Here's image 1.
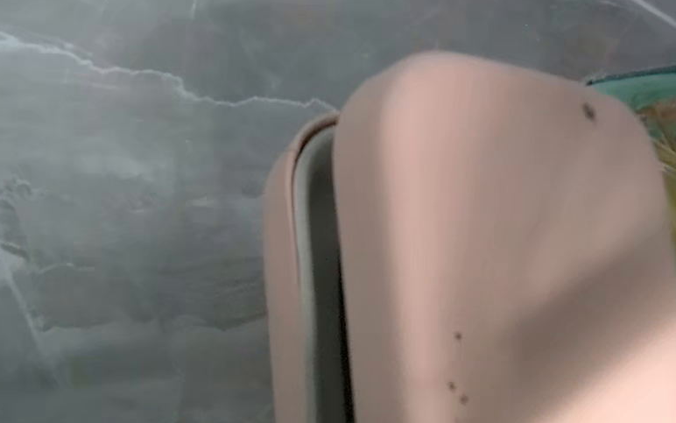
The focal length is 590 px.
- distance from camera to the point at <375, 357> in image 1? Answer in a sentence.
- The point at <375, 357> in image 1 lies at roughly 0.072 metres from the camera.
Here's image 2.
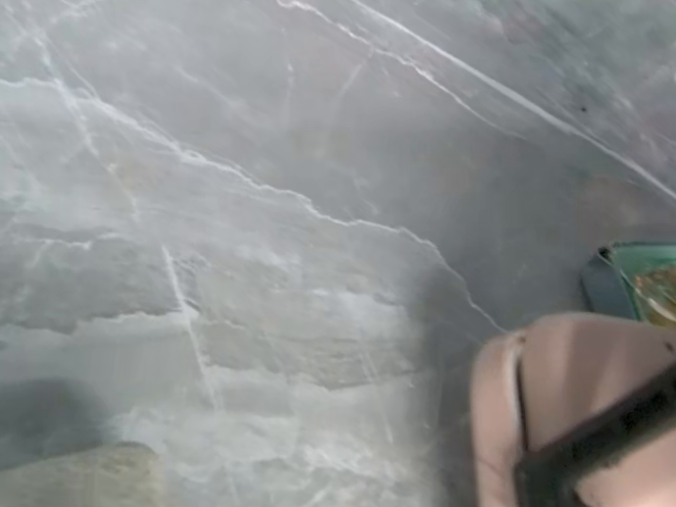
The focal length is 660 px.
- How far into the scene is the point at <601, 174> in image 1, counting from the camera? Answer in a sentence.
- The depth of the point at <601, 174> in image 1 is 0.092 metres.
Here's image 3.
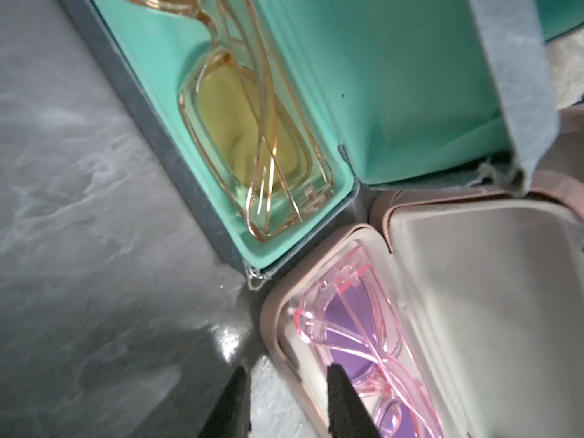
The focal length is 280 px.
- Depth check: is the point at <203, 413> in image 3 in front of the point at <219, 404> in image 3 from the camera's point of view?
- nope
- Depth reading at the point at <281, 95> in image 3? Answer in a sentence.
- The z-distance from the camera to the point at <281, 95> in image 3 is 0.102 metres.
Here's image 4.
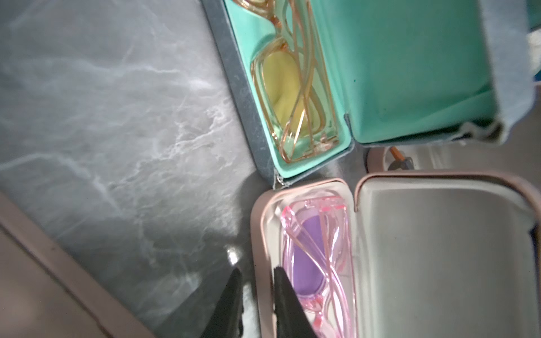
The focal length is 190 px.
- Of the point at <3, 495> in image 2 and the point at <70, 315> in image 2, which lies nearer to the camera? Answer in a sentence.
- Of the point at <3, 495> in image 2 and the point at <70, 315> in image 2, the one in front from the camera's view is the point at <3, 495> in image 2.
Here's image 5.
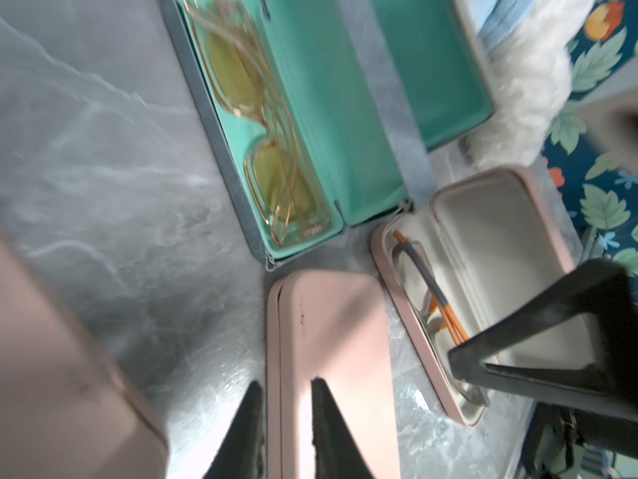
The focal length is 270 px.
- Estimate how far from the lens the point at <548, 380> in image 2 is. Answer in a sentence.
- The camera's distance to the point at <548, 380> in image 2 comes out to 0.173 metres.
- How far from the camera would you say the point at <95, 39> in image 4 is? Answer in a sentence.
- Seen from the camera, the point at <95, 39> in image 4 lies at a depth of 0.078 metres.
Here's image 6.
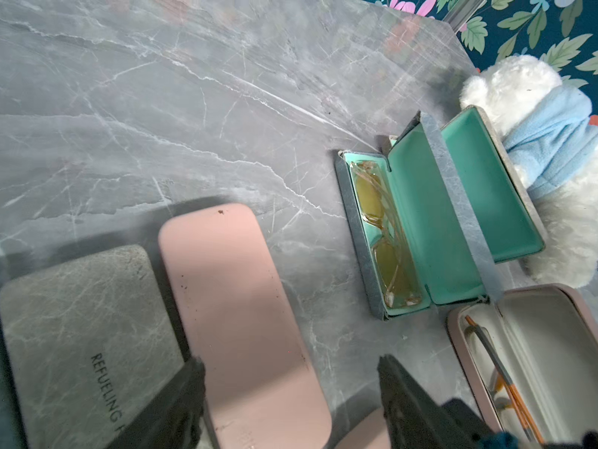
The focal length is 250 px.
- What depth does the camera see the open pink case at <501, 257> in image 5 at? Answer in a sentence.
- Seen from the camera, the open pink case at <501, 257> in image 5 lies at a depth of 0.216 metres.
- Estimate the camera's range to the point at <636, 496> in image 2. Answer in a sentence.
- The distance between the lens and the point at <636, 496> in image 2 is 0.166 metres.
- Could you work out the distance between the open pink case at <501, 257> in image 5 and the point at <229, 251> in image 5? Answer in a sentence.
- The direct distance between the open pink case at <501, 257> in image 5 and the point at <229, 251> in image 5 works out to 0.201 metres.
